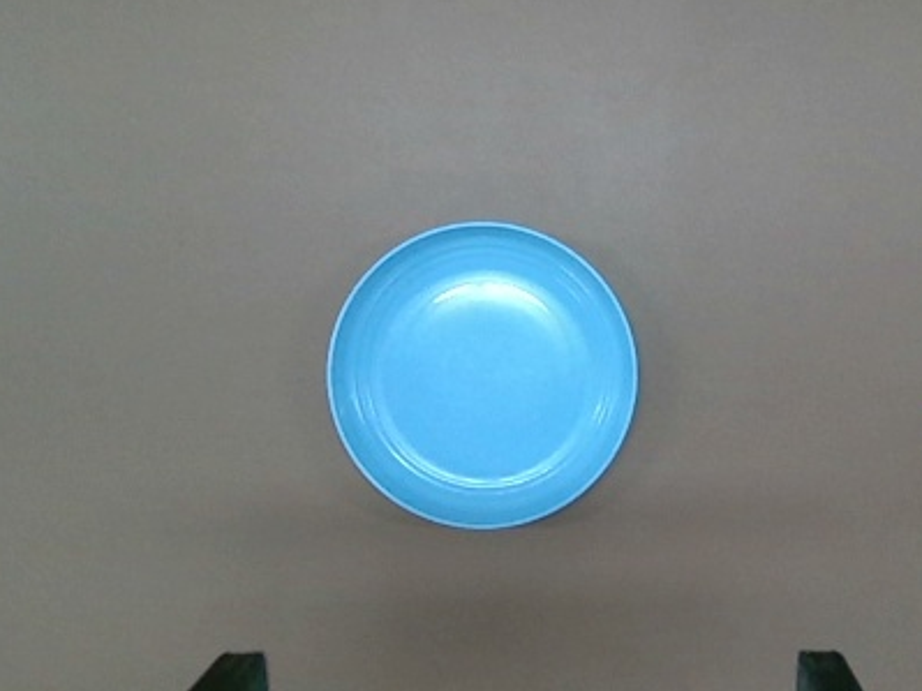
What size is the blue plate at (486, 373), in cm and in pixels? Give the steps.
Real span ≈ 20.0 cm
Edges: (326, 376), (638, 376)
Span in pixels = 638 - 326 = 312 px
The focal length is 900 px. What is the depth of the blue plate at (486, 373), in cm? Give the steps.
Distance = focal length × real span / span in pixels = 900 × 20.0 / 312 = 57.7 cm
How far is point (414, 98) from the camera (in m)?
0.589
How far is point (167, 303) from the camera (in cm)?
58.7
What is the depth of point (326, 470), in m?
0.597
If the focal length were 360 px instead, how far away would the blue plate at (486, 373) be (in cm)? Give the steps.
Distance = focal length × real span / span in pixels = 360 × 20.0 / 312 = 23.1 cm
